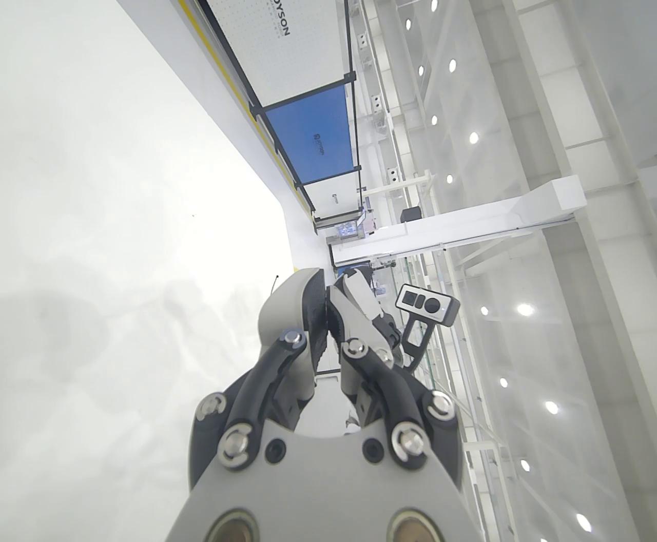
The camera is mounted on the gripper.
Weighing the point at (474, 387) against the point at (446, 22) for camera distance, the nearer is the point at (446, 22).
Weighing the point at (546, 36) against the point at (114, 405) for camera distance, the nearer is the point at (114, 405).
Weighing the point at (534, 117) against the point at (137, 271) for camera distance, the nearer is the point at (137, 271).
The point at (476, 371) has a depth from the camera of 4.00 m.
